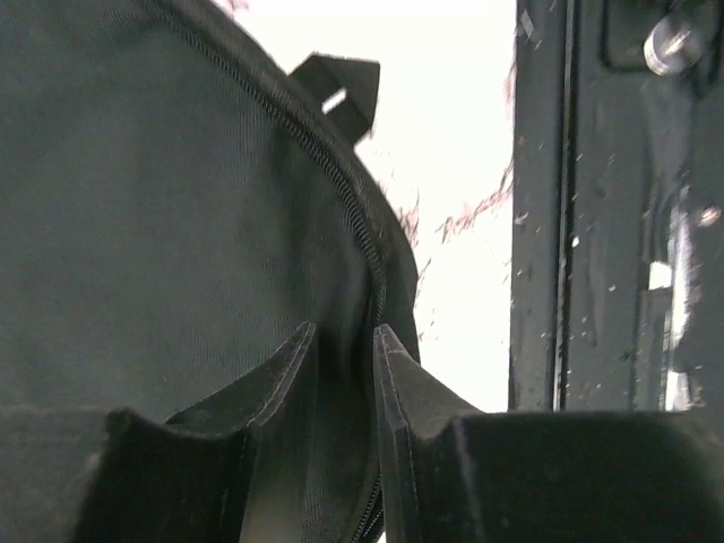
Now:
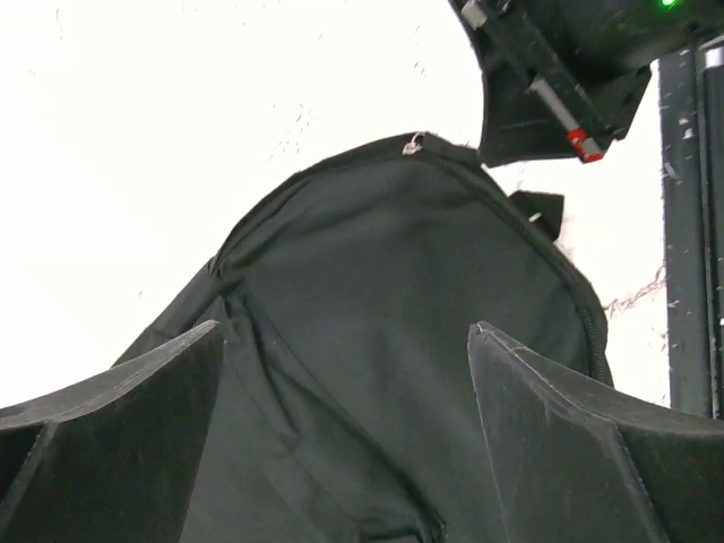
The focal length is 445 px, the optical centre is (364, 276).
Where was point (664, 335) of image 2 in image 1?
[507, 262]
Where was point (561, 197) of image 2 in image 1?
[375, 65]
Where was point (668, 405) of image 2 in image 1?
[506, 351]
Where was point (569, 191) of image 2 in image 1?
[390, 55]
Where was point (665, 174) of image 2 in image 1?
[520, 34]
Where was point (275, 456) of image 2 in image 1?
out of view
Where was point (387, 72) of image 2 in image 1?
out of view
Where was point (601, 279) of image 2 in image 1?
[432, 189]
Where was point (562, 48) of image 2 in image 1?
out of view
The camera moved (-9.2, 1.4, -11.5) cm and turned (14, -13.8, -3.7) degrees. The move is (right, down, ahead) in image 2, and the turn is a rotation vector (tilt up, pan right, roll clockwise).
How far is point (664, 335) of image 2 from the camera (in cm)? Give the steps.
Same point in image 1: (507, 262)
Lens distortion: small
Without the rotation = (507, 262) rotated by (-14, 13.8, 3.7) degrees = (641, 392)
Parallax in y = 392 - 335 = 57 px
Pixels from centre = 392 - 276 = 116 px
Depth = (focal length × move down - pixels from centre × move ahead) / parallax = (445 × 1.4 - 116 × (-11.5)) / 57 = (623 - (-1334)) / 57 = 1957 / 57 = 34.3 cm
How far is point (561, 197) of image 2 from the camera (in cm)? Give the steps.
Same point in image 1: (375, 65)
Lens distortion: small
Without the rotation = (375, 65) rotated by (-14, 13.8, 3.7) degrees = (490, 186)
Parallax in x = 490 - 561 = -71 px
Pixels from centre = 490 - 364 = 126 px
Depth = (focal length × move right - pixels from centre × move ahead) / parallax = (445 × (-9.2) - 126 × (-11.5)) / (-71) = (-4094 - (-1449)) / (-71) = -2645 / (-71) = 37.3 cm
